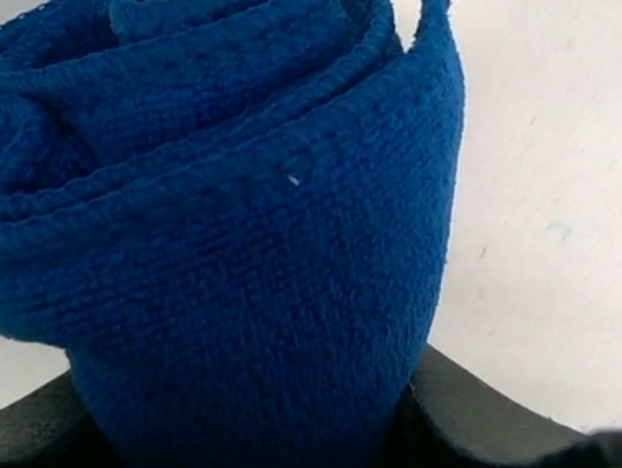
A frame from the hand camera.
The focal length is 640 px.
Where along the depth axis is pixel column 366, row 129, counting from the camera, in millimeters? 70 millimeters
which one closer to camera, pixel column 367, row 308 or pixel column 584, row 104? pixel column 367, row 308
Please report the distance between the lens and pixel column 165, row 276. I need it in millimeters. 68 millimeters
